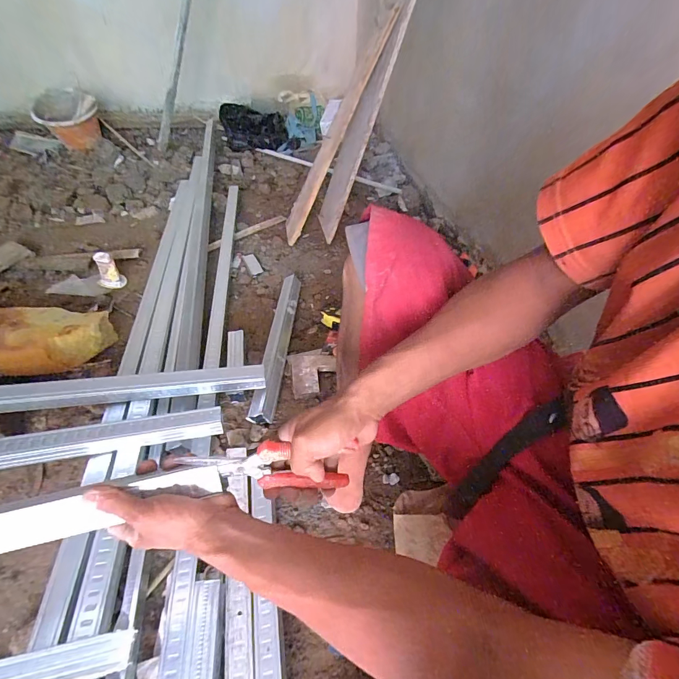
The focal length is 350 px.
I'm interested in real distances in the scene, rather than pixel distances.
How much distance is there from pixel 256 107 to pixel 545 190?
6.364 ft

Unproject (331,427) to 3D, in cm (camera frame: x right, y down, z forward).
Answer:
(-0.7, 7.9, 31.5)

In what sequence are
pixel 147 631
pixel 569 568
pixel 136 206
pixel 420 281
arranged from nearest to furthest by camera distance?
pixel 569 568 < pixel 420 281 < pixel 147 631 < pixel 136 206

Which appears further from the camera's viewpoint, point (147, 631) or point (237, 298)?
point (237, 298)

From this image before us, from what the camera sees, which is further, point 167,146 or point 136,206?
point 167,146

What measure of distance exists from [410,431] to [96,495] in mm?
356

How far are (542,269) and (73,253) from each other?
1.24 metres

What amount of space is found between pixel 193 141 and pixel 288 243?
0.84m

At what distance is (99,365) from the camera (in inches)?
31.04

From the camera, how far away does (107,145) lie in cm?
149.8

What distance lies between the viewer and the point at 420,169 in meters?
1.32

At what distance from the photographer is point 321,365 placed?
76.6cm

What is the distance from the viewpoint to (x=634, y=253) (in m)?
0.23

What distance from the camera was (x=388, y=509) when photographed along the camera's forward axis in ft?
1.98

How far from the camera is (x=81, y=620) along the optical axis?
43.9cm

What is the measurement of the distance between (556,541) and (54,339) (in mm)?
885

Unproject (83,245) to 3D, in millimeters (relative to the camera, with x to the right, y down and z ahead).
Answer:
(-786, -290, 1086)

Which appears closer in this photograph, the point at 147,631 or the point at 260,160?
the point at 147,631

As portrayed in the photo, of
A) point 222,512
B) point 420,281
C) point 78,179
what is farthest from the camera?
point 78,179

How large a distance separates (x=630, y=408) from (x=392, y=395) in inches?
6.99

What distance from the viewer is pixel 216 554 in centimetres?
29.6

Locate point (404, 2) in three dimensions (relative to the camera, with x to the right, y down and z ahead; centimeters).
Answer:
(15.0, -77.5, 81.3)

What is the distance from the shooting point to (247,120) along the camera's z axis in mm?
1592
